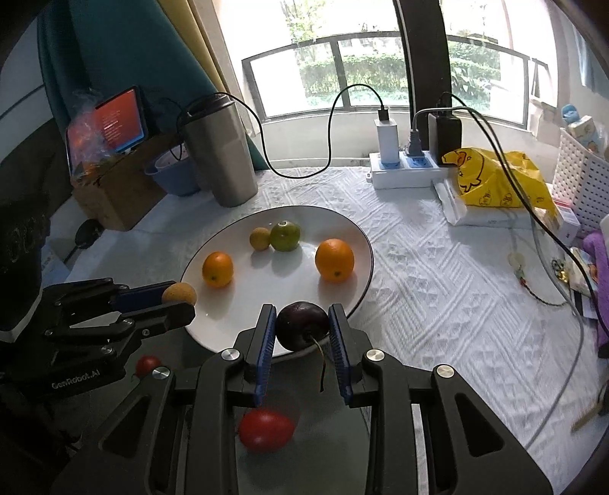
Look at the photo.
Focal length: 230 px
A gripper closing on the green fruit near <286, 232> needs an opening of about 3 centimetres.
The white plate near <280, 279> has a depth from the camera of 22 centimetres.
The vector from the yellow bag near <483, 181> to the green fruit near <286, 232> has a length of 21 centimetres.
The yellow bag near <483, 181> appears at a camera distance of 18 centimetres.
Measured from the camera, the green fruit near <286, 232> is 23 centimetres away.
